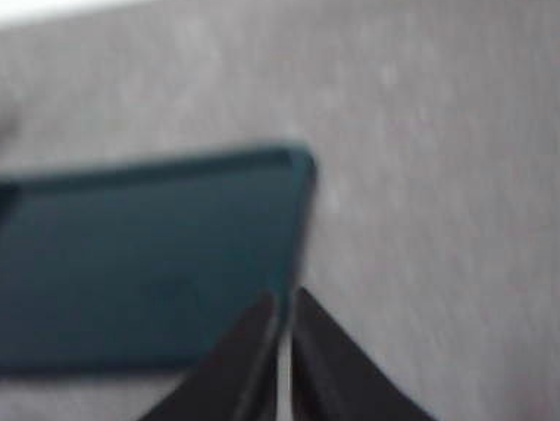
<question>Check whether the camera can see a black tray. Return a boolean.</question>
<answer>true</answer>
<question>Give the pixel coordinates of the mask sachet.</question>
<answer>There isn't a mask sachet in this view.</answer>
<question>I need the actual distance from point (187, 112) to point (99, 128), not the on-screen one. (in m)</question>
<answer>about 0.072 m</answer>
